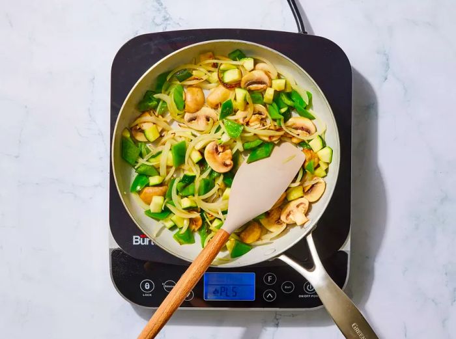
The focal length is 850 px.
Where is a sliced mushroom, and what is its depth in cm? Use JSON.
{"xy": [200, 118], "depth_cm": 102.3}
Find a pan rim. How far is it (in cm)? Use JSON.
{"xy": [333, 166], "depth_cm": 99.7}
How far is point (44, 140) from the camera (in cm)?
111.1
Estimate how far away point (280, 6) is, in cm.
111.4
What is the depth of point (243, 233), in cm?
102.1
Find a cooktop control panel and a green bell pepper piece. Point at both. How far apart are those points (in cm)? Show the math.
Cooktop control panel: at (222, 284), depth: about 107.7 cm
Green bell pepper piece: at (129, 150), depth: about 100.9 cm
Gap across the image: about 20.1 cm
Depth gap = 107.7 - 100.9 = 6.8 cm
Distance = sqrt(gap across the image^2 + depth gap^2) = sqrt(20.1^2 + 6.8^2) = 21.2 cm
